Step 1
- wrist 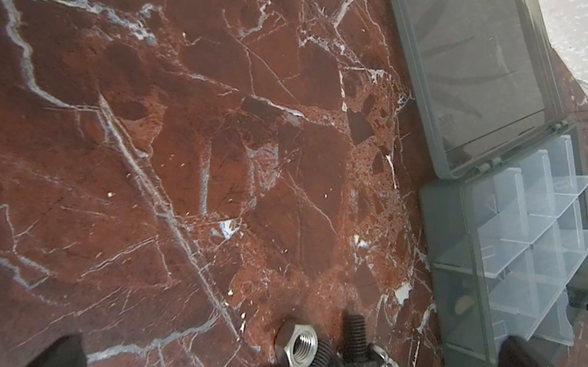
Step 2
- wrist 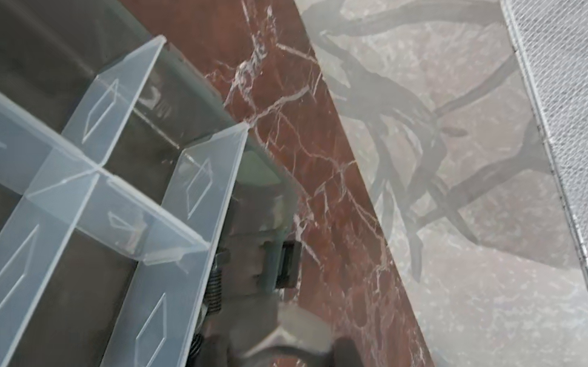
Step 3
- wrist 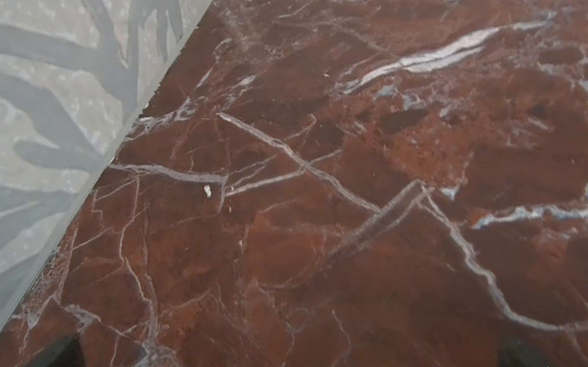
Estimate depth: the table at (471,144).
0.206 m.

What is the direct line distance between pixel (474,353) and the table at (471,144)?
0.093 m.

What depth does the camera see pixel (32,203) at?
0.339 m.

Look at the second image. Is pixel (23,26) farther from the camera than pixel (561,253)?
No.

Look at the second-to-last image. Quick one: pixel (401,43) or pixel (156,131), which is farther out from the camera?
Pixel (401,43).

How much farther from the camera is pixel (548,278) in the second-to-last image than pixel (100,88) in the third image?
0.136 m.

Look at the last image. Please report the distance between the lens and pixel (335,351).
0.178 m.

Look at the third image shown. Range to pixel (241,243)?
0.223 m.

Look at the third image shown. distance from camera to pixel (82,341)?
0.226 m.

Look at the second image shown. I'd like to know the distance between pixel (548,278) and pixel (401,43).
0.327 m.

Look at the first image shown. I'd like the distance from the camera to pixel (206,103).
0.220 m.

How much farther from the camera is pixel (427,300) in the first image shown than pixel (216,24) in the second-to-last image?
0.048 m.

